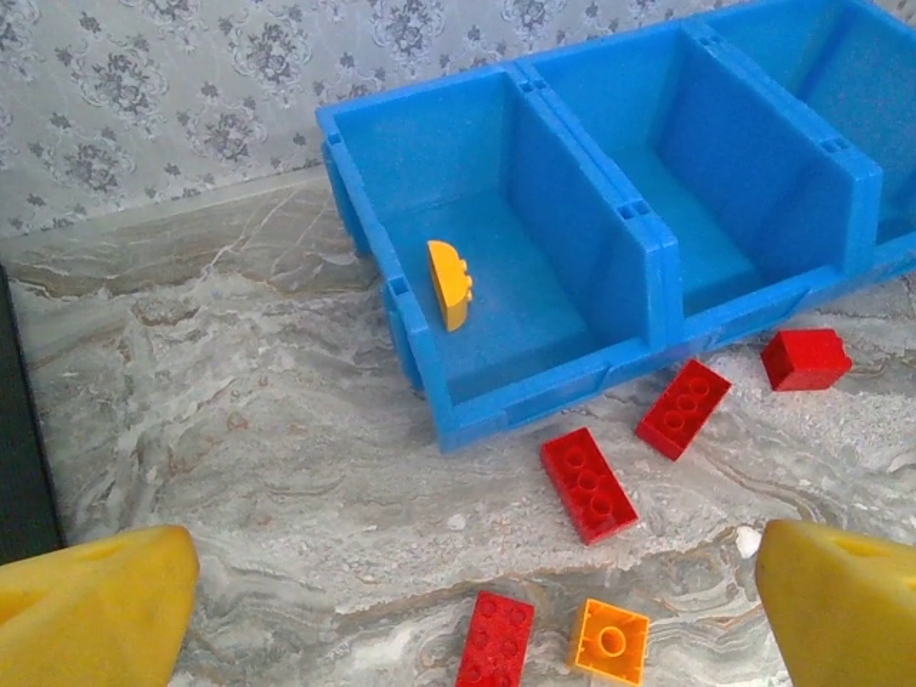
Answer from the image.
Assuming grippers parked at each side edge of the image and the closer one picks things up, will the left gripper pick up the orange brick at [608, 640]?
no

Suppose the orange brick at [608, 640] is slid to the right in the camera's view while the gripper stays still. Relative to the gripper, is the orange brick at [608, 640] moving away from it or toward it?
away from it

